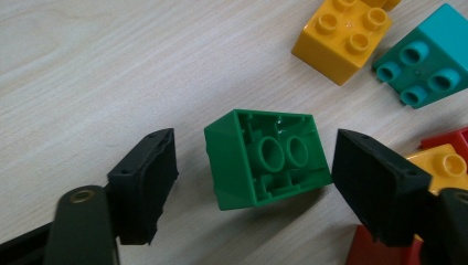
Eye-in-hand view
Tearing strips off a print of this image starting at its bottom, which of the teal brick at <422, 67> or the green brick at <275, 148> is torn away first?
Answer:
The green brick.
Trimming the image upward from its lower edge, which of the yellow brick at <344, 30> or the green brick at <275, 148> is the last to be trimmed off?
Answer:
The yellow brick.
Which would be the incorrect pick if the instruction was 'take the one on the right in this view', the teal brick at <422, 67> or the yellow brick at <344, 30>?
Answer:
The yellow brick.
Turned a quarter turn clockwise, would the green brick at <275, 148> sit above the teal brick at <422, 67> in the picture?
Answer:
Yes.
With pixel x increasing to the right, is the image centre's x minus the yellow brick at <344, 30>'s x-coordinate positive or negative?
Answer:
Negative.
